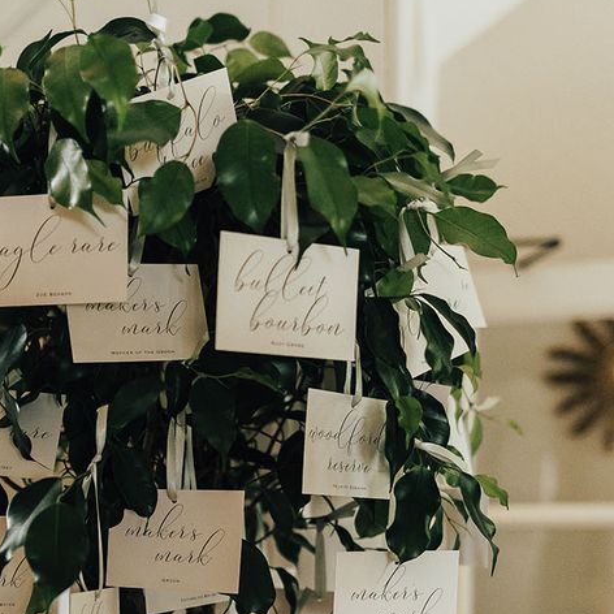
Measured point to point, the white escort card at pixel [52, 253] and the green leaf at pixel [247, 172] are 16 centimeters apart.
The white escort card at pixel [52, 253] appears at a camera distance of 107 centimeters.
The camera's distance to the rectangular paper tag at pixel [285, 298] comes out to 106 centimeters.
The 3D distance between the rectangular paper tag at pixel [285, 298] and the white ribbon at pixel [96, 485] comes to 20 centimeters.
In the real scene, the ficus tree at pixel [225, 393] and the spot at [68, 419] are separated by 14 centimeters, point to point.
